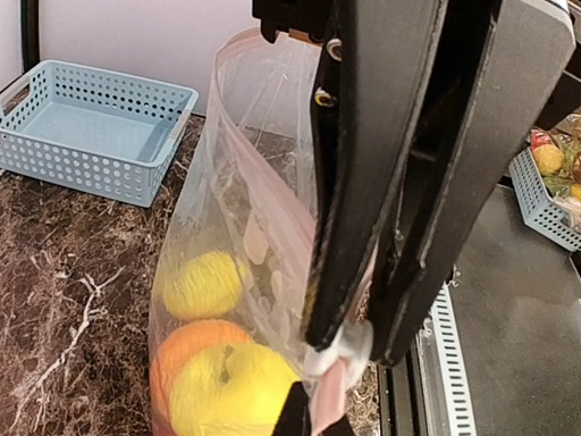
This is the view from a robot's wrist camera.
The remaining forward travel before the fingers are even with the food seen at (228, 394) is 5.7 centimetres.
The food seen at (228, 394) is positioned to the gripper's left.
